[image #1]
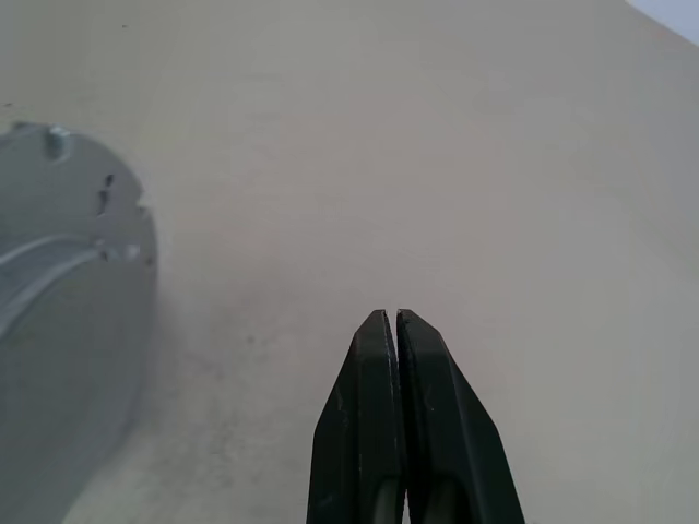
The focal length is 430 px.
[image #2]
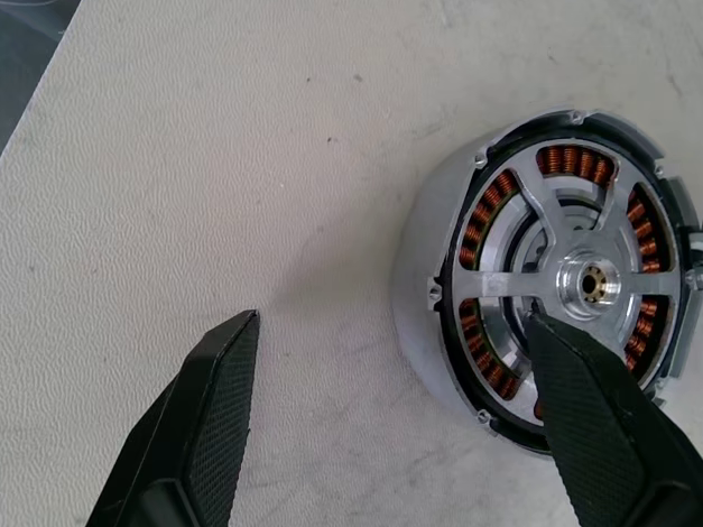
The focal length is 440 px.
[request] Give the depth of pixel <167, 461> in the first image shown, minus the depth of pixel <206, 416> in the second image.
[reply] 6.2 centimeters
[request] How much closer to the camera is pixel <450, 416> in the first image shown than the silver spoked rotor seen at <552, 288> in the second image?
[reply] 4.3 centimeters
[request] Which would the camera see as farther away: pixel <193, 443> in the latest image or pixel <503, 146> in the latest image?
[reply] Pixel <503, 146> in the latest image
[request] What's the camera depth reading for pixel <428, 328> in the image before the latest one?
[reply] 8.5 centimeters
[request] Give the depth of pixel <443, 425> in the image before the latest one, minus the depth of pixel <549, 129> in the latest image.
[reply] -4.5 centimeters
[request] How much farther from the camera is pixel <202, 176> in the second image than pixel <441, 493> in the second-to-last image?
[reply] 4.3 centimeters
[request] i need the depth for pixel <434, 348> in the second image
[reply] 10.0 centimeters
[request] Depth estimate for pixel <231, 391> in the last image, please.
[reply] 8.2 centimeters
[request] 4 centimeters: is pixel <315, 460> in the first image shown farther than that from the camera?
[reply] Yes
